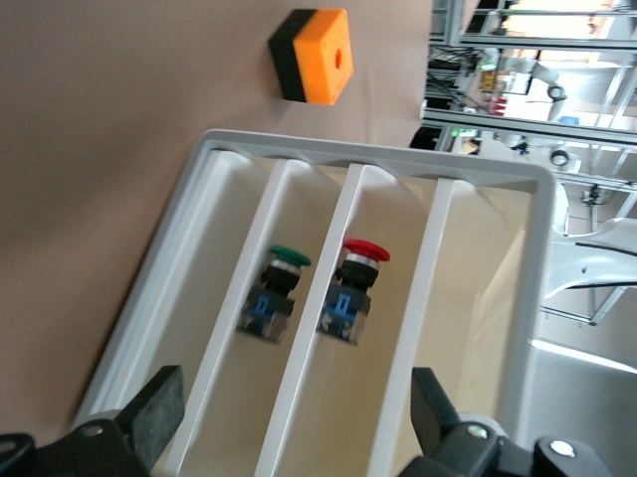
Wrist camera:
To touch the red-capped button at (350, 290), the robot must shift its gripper 3.1 centimeters to the right, 1.7 centimeters up and 11.8 centimeters forward.
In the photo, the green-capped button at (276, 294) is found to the left of the gripper.
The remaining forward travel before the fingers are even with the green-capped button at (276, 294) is 15.2 centimeters.
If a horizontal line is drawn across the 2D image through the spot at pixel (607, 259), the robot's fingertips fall below it.
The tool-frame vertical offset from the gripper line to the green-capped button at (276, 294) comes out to 0.7 centimeters up.
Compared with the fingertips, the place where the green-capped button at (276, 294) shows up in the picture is higher.
